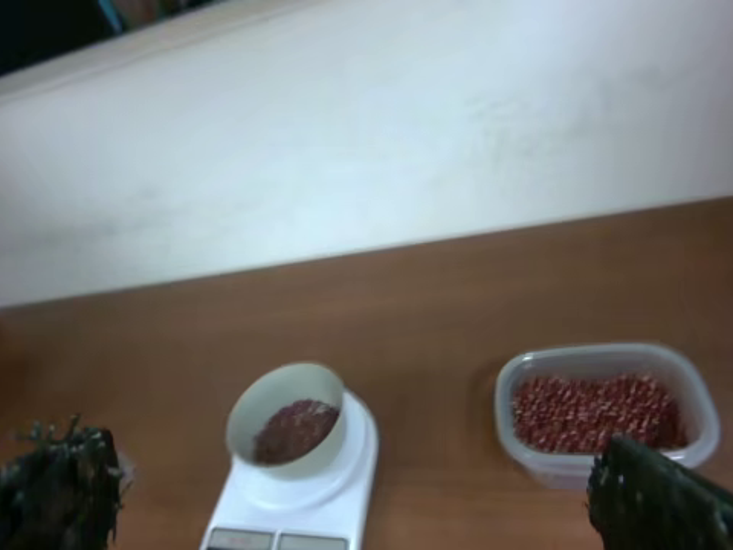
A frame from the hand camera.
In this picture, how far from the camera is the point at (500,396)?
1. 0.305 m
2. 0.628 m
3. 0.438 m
3
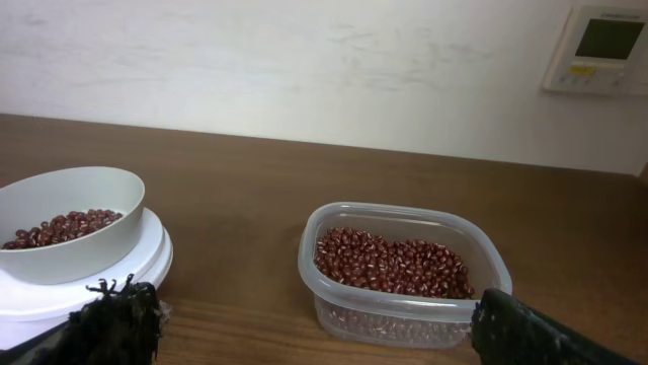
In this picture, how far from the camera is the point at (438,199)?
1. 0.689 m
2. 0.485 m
2
